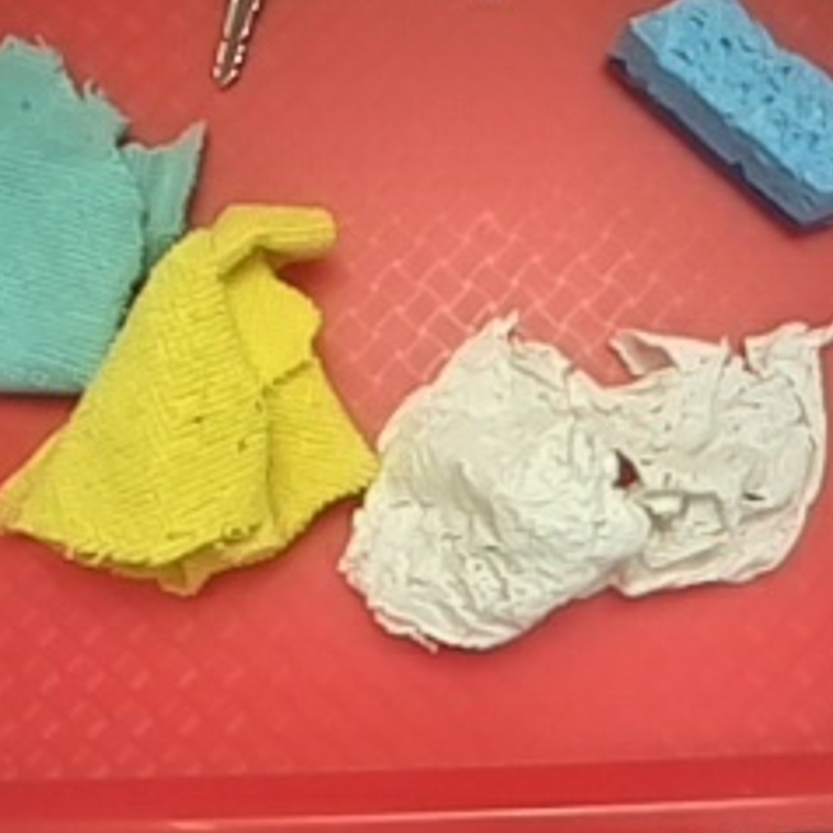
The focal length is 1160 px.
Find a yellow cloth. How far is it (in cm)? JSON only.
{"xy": [211, 439], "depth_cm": 24.9}
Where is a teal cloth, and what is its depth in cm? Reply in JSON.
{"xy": [26, 218], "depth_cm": 28.0}
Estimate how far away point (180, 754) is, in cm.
28.0
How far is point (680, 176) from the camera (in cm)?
29.2
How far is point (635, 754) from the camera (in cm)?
28.3
